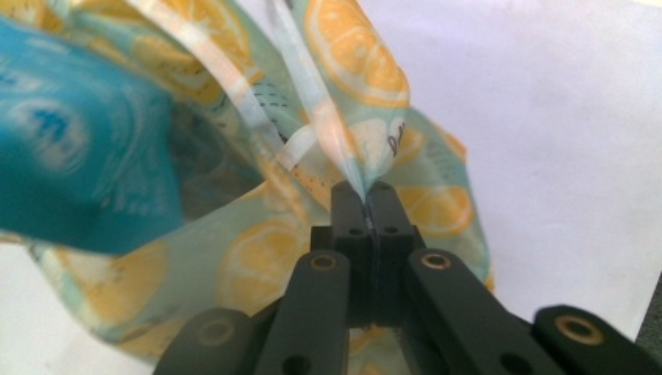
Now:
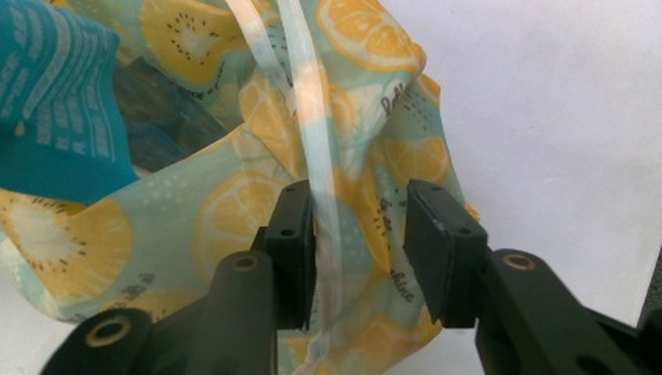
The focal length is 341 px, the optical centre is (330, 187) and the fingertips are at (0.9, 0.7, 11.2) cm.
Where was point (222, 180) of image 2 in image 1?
[251, 225]
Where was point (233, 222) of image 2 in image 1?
[257, 262]
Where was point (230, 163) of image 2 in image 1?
[259, 212]
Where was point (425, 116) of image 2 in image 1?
[447, 166]
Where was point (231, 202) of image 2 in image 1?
[261, 245]
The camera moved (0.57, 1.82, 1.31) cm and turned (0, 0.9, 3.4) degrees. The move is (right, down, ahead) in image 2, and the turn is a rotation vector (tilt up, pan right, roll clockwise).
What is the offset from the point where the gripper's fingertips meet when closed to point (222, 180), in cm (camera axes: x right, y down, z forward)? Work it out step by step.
Same point in image 1: (251, 225)
Lens distortion: small
With the camera's turn undone = (251, 225) rotated by (0, -0.9, -3.4) degrees = (248, 230)
Parallax in y = 230 - 180 = 50 px
Pixels from centre = 230 - 187 = 43 px
Depth = (focal length * move down - pixels from centre * move ahead) / parallax = (341 * 1.82 - 43 * 1.31) / 50 = (620.62 - 56.33) / 50 = 564.29 / 50 = 11.3 cm
Right of the camera = (x - centre x) * depth / focal length = (222 - 330) * 11.3 / 341 = -3.6 cm
Down from the camera = (y - centre y) * depth / focal length = (180 - 187) * 11.3 / 341 = -0.2 cm
From the fingertips = (right, down, depth) - fingertips = (-3.6, -0.2, 11.3) - (0.9, 0.7, 11.2) = (-4.5, -0.9, 0.1) cm
Between the fingers? maybe
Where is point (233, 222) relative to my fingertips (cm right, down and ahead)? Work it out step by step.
Same point in image 1: (257, 262)
Lens distortion: small
With the camera's turn undone = (257, 262) rotated by (0, -0.9, -3.4) degrees = (256, 267)
Parallax in y = 267 - 222 = 45 px
Pixels from centre = 267 - 187 = 80 px
Depth = (focal length * move down - pixels from centre * move ahead) / parallax = (341 * 1.82 - 80 * 1.31) / 45 = (620.62 - 104.8) / 45 = 515.82 / 45 = 11.5 cm
Right of the camera = (x - centre x) * depth / focal length = (233 - 330) * 11.5 / 341 = -3.3 cm
Down from the camera = (y - centre y) * depth / focal length = (222 - 187) * 11.5 / 341 = 1.2 cm
From the fingertips = (right, down, depth) - fingertips = (-3.3, 1.2, 11.5) - (0.9, 0.7, 11.2) = (-4.2, 0.5, 0.3) cm
Between the fingers? maybe
